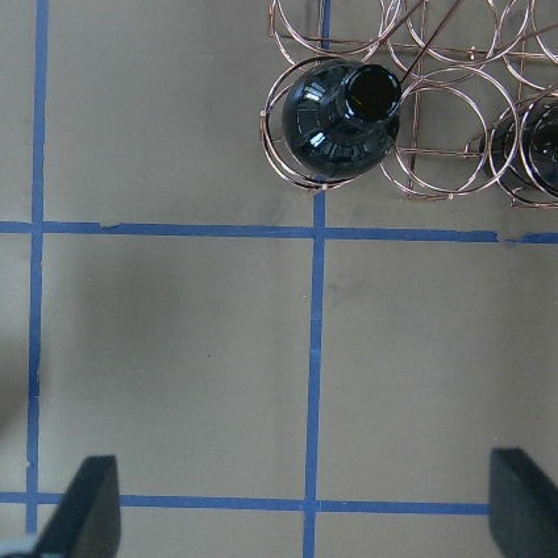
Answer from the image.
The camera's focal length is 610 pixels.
How far should the hand move laterally to line up with the bottle @ [358, 103]?
1: right: 34mm
2: left: 34mm
1
If we only count the gripper's forward direction, how far is the bottle @ [358, 103] from the fingertips?
1: 21mm
2: 122mm
3: 68mm
4: 38mm
2
